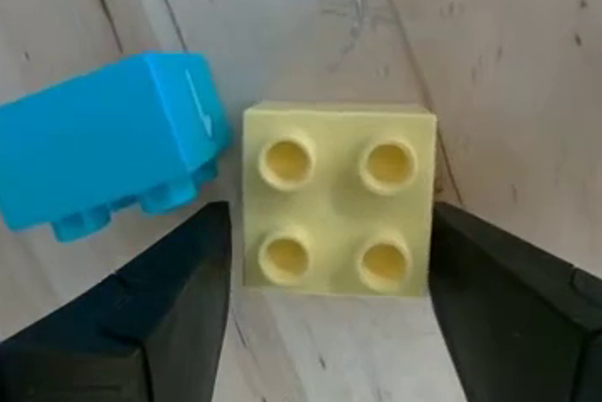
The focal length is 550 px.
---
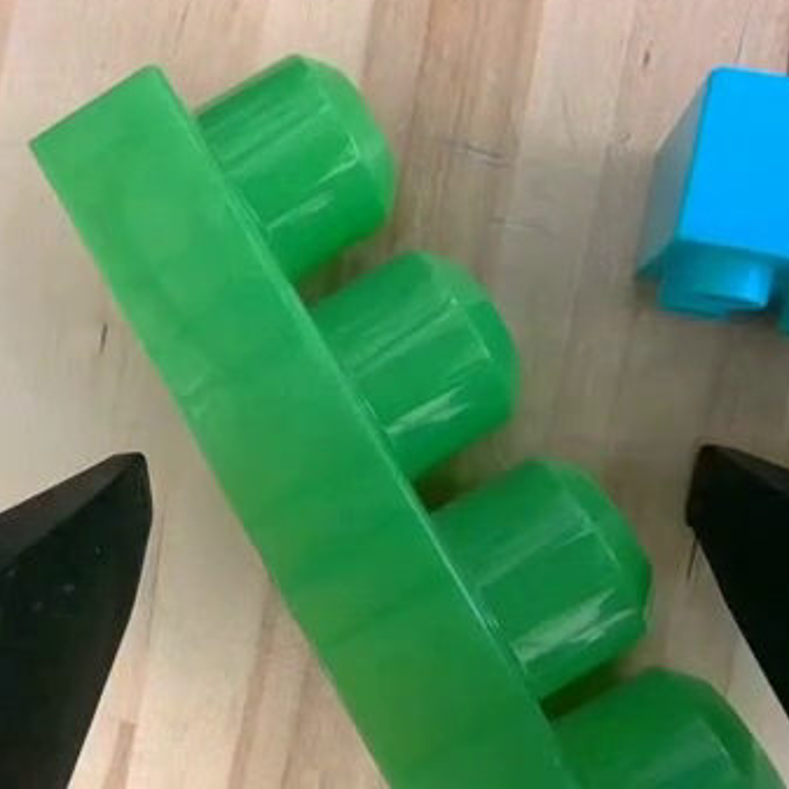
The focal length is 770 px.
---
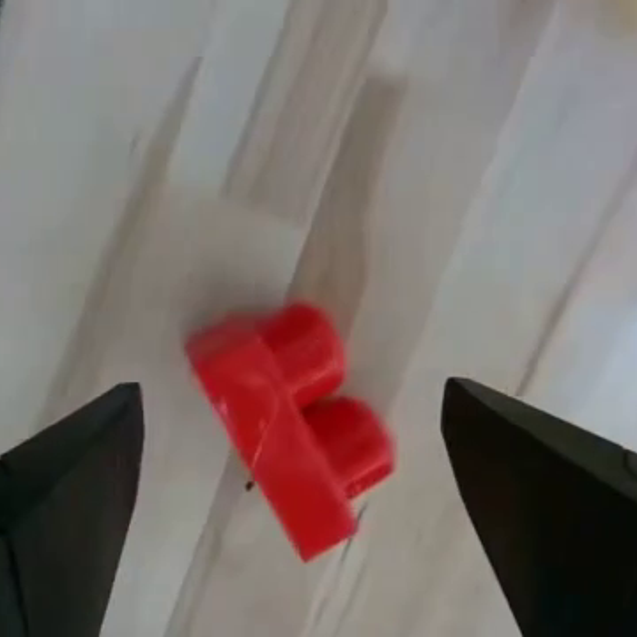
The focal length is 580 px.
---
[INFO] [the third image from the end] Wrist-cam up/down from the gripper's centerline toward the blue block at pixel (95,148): up
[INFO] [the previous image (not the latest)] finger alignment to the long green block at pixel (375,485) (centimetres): 1.0 left, 1.5 up
